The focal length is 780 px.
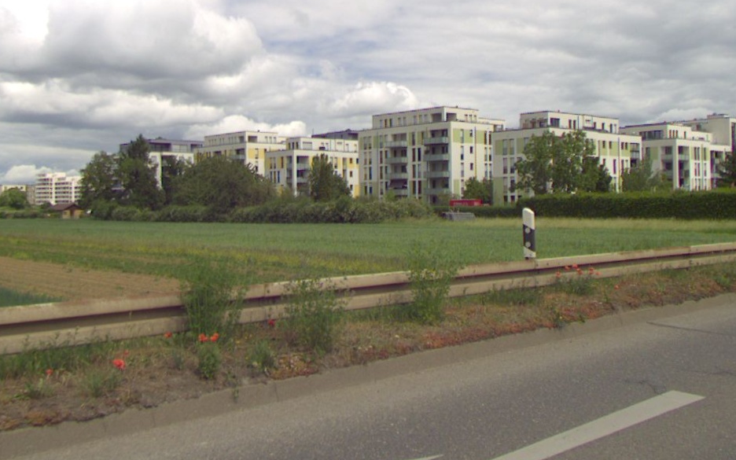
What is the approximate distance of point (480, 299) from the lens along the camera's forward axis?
845 cm

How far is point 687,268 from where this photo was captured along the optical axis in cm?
1156

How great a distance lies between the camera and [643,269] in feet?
35.6

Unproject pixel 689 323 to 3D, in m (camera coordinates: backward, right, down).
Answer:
(-9.31, 3.51, 0.98)

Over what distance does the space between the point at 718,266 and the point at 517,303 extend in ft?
16.7

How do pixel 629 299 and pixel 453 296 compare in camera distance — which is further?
pixel 629 299

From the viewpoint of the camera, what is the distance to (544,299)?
8681 millimetres

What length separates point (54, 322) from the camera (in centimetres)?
1589

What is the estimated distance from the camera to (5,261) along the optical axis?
1438 inches

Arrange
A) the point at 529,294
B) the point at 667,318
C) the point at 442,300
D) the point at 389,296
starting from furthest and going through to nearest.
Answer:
the point at 667,318, the point at 529,294, the point at 442,300, the point at 389,296

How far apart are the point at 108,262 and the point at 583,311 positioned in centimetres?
3033

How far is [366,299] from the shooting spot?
730 centimetres

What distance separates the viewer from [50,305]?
64.2 feet

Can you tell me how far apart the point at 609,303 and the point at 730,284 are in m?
3.14

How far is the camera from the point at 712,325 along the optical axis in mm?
9187

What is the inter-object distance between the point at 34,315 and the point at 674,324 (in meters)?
14.2

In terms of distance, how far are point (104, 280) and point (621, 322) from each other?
22121mm

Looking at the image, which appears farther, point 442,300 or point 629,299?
point 629,299

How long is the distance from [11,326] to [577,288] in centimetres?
1104

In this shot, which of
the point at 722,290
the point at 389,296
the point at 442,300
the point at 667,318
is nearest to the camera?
the point at 389,296

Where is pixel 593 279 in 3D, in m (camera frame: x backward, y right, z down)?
(-9.55, 2.57, 0.54)

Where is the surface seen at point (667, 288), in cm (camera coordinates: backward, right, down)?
(-1024, 363, 68)

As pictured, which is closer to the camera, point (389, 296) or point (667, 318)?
point (389, 296)
